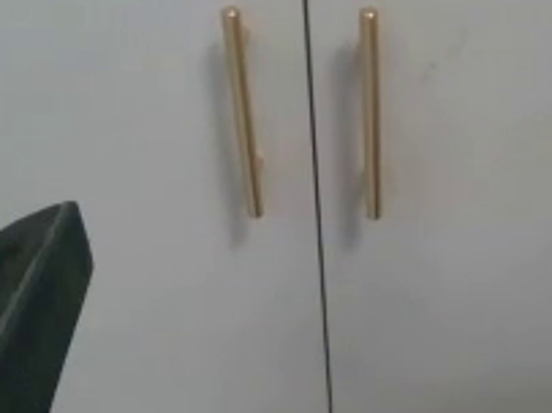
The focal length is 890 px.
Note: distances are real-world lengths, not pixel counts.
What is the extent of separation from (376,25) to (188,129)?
15.5 cm

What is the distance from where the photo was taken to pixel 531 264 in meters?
0.638

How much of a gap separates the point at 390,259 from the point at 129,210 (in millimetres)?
192

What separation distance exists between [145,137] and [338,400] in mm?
287

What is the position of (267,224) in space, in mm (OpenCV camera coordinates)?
(-5, 14, 642)

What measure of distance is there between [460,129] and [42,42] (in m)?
0.272

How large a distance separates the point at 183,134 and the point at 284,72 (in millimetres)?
84

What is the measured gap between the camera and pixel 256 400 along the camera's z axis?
75.3cm

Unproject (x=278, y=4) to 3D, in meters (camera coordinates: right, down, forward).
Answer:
(0.002, -0.121, 0.543)

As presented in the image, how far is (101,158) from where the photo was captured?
624mm

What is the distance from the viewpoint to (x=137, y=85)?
588 mm

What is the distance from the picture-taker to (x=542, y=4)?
0.523 metres

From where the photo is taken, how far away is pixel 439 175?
1.971 ft

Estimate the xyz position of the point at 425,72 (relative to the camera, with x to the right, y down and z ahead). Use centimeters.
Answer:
(9.4, -8.4, 55.8)

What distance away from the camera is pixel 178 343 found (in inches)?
28.35

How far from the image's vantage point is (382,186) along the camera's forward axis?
1.900 feet

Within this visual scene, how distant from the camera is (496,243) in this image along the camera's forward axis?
62.9 cm
